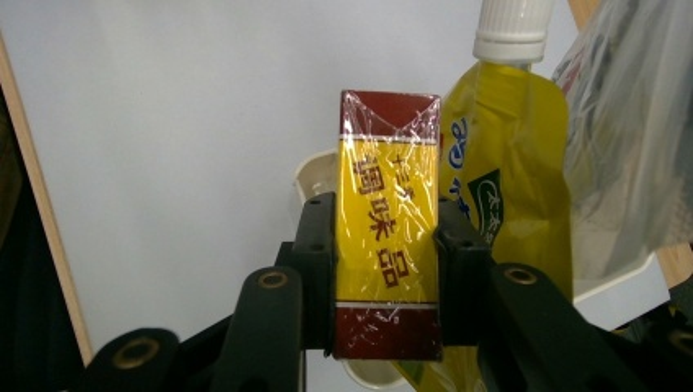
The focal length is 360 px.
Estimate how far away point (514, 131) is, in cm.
11.3
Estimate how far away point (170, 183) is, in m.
0.265
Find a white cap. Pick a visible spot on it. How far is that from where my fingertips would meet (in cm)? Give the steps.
Where the fingertips would meet: at (374, 216), depth ≈ 11.2 cm
White cap: at (514, 20), depth ≈ 10.4 cm
Forward = object depth − fingertip depth = 10.4 − 11.2 = -0.8 cm
Right of the fingertips ≈ 4.1 cm
Down from the fingertips ≈ -5.8 cm
Straight-line distance = √(forward² + right² + down²) = √((-0.8)² + 4.1² + (-5.8)²) = 7.1 cm
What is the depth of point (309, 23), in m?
0.307
